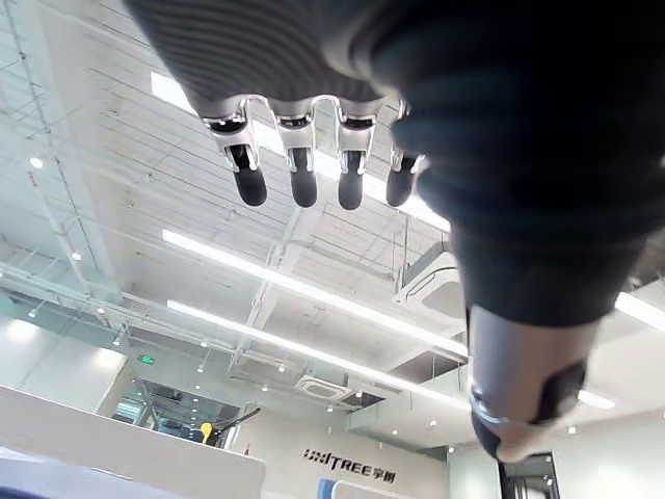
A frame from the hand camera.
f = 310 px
Which sits further from the lens, pixel (484, 397) or pixel (102, 70)? Return JSON. -> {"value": "pixel (102, 70)"}
Which sits further from the lens, pixel (517, 75) or pixel (103, 425)? Return JSON. -> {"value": "pixel (103, 425)"}
Which sits further from the lens, pixel (198, 63) or pixel (362, 133)? Return JSON. -> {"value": "pixel (362, 133)"}
